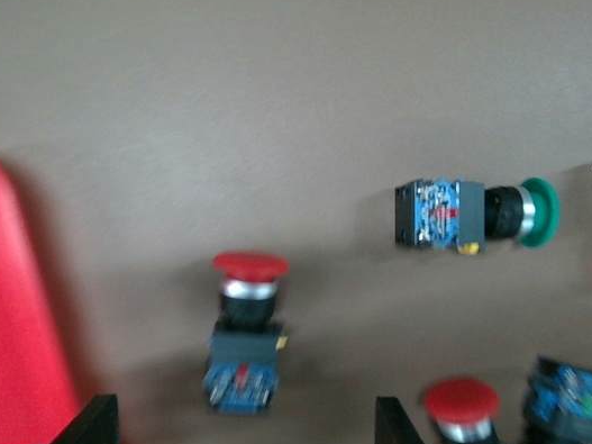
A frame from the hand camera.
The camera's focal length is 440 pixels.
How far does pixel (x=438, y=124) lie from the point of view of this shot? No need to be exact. approx. 10 inches
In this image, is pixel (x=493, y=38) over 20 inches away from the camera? no
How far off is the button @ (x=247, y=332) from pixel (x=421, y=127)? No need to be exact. approx. 6 inches
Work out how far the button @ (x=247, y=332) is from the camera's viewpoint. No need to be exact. approx. 9 inches
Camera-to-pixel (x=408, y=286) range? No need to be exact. approx. 10 inches
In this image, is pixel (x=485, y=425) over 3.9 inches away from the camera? yes
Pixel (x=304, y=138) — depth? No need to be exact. approx. 10 inches
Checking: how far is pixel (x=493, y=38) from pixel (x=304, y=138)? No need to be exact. approx. 5 inches
